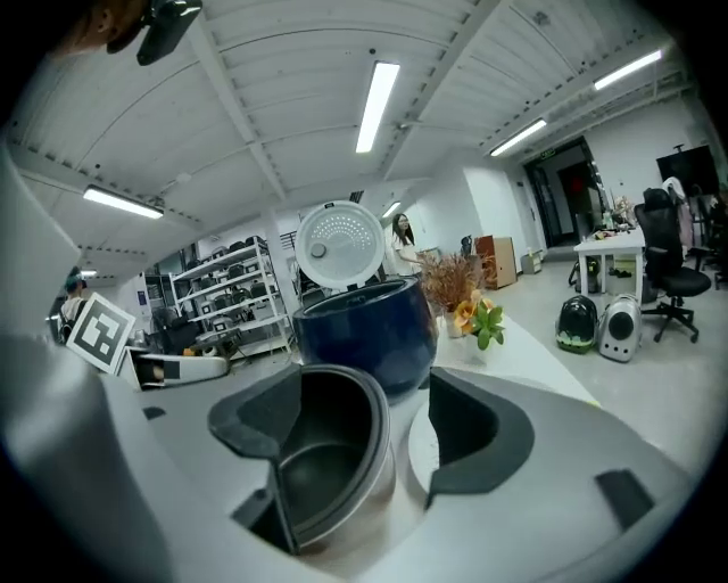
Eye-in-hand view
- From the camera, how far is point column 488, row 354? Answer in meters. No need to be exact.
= 0.30
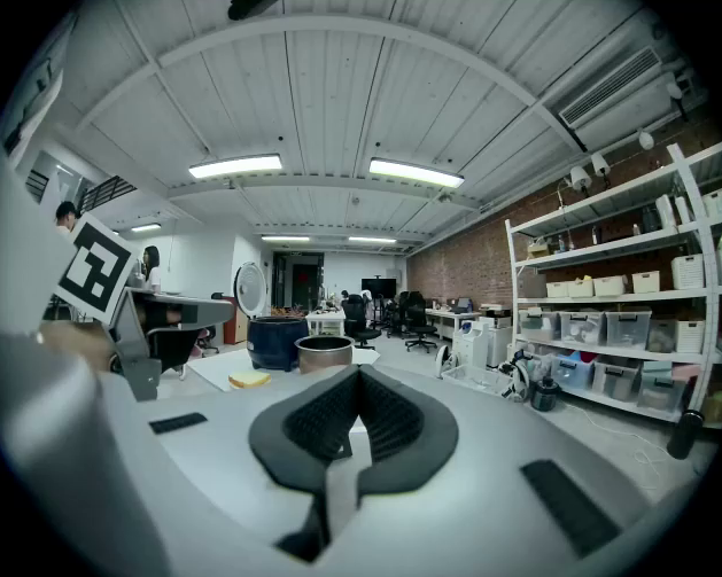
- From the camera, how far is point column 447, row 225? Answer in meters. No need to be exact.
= 3.93
